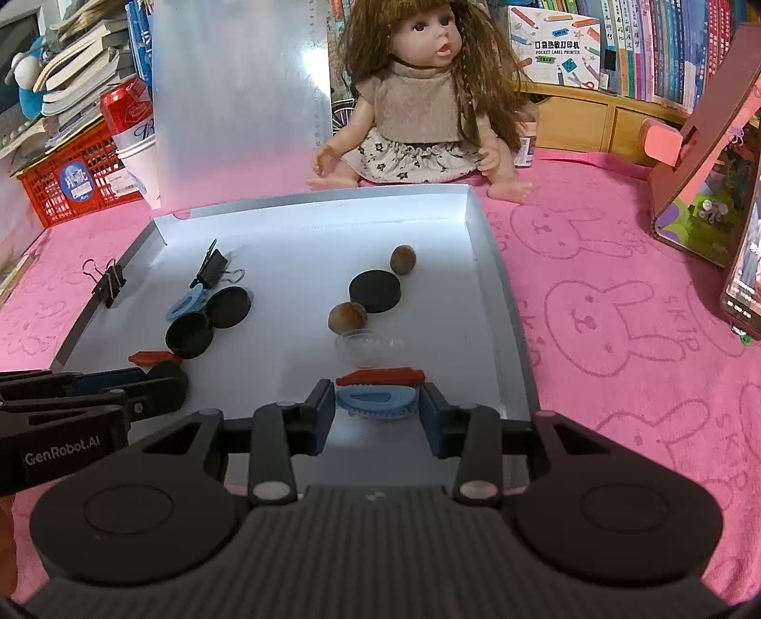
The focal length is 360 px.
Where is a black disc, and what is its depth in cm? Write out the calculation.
Position in the image: (376, 291)
Endpoints: (349, 291), (400, 291)
Size in the image = 400 - 349 = 51 px
Actual size ≈ 3.3 cm
Depth = focal length × actual size / size in the image = 360 × 3.3 / 51 = 23.3 cm
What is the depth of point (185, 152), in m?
0.349
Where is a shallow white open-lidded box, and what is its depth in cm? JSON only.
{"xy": [299, 248], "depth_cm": 27.3}
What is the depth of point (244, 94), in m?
0.328
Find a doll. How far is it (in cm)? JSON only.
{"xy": [432, 69], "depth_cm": 27.1}
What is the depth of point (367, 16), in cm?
23.1
